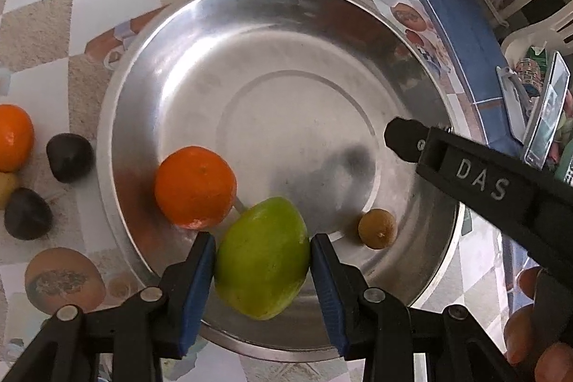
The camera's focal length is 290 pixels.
(1) To crop the green pear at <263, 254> out of this picture while leaving the small brown round fruit at <378, 228> in, which edge, right or left, should the crop come from?
Solution: left
(2) If the green pear and the small brown round fruit at <378, 228> were slid sideways until both sat on one line of sight from the camera, which would be hidden behind the other, the green pear or the small brown round fruit at <378, 228>?
Solution: the small brown round fruit
(3) If the picture were gradually cropped from its right side, which of the small brown round fruit at <378, 228> or the green pear would survive longer?
Solution: the green pear
(4) If someone wrongly assumed the small brown round fruit at <378, 228> and the green pear were equally far from the camera, would they overestimate or underestimate how big the small brown round fruit at <378, 228> is compared with the green pear?
Solution: underestimate
